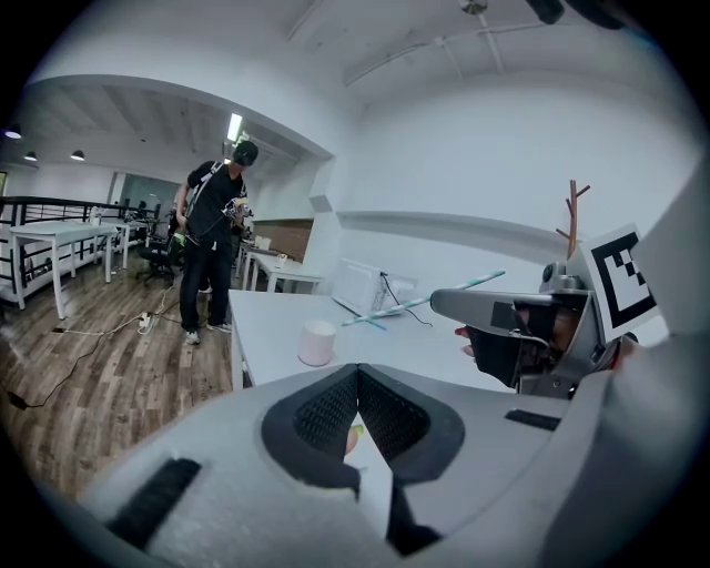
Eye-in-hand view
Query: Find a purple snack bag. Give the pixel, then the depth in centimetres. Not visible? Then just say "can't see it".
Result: can't see it
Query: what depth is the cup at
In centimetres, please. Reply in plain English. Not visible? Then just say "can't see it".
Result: Around 36.2 cm.
